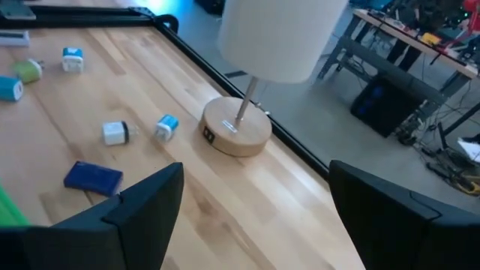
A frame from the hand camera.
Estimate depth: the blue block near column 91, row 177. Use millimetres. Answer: Close to 318 millimetres.
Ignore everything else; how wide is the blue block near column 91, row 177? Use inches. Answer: It measures about 1.4 inches.
